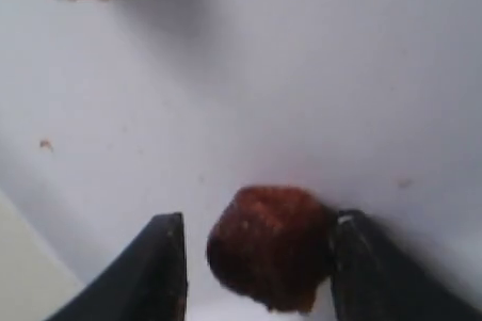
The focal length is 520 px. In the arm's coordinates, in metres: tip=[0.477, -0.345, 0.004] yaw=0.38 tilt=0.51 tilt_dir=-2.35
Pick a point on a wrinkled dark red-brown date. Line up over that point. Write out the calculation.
Wrinkled dark red-brown date: pixel (270, 247)
Going straight down, the gripper lands at: (259, 251)
Error right in the image ≈ 0.003 m
Error up in the image ≈ 0.001 m
Image right, in the arm's axes = (cos(yaw), sin(yaw)) = (cos(0.38), sin(0.38)) = (0.929, 0.371)
Image up, in the arm's axes = (-sin(yaw), cos(yaw)) = (-0.371, 0.929)
Move = error right × image right + error up × image up = 0.003 × (0.929, 0.371) + 0.001 × (-0.371, 0.929) = (0.002, 0.002) m
Target = tip + move = (0.477, -0.345) + (0.002, 0.002) = (0.479, -0.343) m
Distance to move = √(0.002² + 0.002²) = 0.003 m
Lined up already (within 0.02 m)? 0.003 < 0.02, so yes
